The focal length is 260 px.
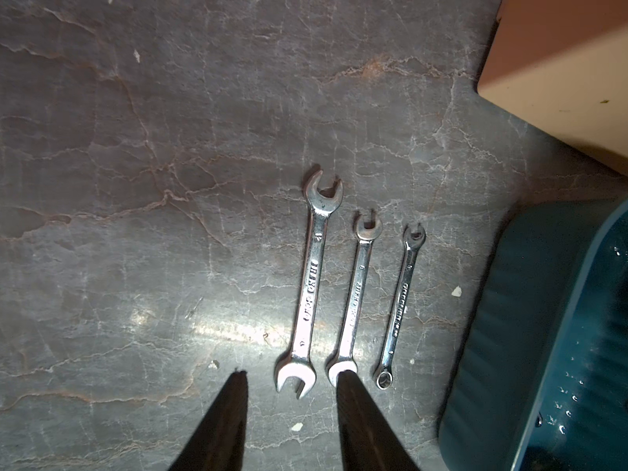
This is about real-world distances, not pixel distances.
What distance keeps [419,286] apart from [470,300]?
0.163 ft

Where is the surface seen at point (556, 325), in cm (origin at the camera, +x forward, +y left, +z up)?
(16.1, -13.7, -4.8)

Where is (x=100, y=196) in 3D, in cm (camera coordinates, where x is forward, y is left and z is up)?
(14.4, 12.5, 2.1)

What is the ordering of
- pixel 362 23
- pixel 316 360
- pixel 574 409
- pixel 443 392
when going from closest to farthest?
pixel 362 23, pixel 316 360, pixel 443 392, pixel 574 409

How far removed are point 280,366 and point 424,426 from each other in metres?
0.141

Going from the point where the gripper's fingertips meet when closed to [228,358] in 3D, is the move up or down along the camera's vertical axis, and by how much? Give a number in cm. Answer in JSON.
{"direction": "down", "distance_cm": 2.9}

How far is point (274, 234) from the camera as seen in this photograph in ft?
0.575

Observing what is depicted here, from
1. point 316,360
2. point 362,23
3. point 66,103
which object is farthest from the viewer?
point 316,360

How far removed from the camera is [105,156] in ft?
0.465

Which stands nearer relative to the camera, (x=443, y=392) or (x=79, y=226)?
(x=79, y=226)

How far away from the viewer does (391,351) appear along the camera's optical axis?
0.690ft

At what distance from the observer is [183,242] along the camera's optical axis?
6.29 inches

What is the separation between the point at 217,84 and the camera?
0.502ft

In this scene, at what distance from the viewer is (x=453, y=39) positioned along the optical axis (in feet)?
0.626

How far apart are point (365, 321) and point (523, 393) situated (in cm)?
9.7

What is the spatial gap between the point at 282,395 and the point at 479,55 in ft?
0.888

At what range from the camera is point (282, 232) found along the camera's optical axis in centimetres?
17.7

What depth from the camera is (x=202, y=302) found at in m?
0.168

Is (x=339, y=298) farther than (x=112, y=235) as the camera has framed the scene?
Yes

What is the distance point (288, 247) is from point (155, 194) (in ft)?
0.289

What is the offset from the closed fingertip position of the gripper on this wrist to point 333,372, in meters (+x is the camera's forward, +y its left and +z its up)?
(0.104, -0.022, -0.046)

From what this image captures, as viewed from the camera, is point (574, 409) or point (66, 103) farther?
point (574, 409)

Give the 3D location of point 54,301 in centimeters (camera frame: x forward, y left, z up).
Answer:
(14.4, 15.4, -3.7)

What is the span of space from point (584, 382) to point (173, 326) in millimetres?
361

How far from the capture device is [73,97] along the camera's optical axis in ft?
0.438

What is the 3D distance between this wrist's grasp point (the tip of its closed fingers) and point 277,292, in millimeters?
89

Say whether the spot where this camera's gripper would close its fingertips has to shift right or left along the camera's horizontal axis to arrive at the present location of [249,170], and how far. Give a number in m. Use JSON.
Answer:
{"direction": "left", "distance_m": 0.034}
